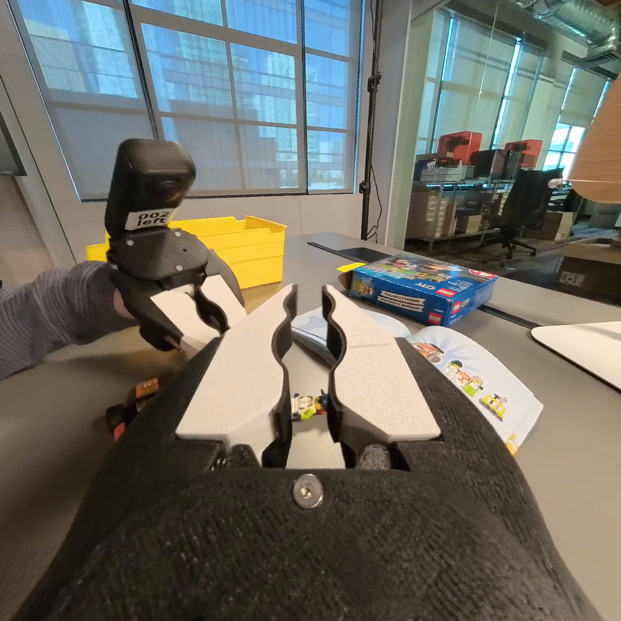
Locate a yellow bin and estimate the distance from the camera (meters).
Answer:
(235, 248), 0.424 meters

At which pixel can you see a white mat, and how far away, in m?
(581, 346), 0.283 m

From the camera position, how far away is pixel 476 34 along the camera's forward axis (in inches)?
139.75

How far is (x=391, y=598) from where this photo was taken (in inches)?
1.50

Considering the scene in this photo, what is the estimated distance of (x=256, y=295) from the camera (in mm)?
440

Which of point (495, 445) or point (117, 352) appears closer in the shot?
point (495, 445)

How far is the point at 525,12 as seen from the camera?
3.406 metres

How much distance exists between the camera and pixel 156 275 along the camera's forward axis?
20.8 centimetres

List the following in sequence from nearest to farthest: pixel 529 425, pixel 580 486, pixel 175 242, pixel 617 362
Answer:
pixel 580 486, pixel 529 425, pixel 175 242, pixel 617 362

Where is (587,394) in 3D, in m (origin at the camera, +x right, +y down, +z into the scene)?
(0.240, 0.073, 0.225)

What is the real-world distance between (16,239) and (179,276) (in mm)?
2808

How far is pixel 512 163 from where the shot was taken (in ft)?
12.703

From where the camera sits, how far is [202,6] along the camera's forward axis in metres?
2.224

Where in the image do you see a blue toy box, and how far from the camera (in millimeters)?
(420, 295), 330 millimeters

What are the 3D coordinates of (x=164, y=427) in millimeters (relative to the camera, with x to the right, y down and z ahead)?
(-37, 30, 66)

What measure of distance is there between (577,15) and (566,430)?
18.867 ft

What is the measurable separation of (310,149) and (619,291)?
10.396 feet

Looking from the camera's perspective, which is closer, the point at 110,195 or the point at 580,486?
the point at 580,486

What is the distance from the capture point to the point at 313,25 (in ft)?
8.731

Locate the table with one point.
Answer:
(554, 504)

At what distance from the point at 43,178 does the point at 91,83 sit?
844mm
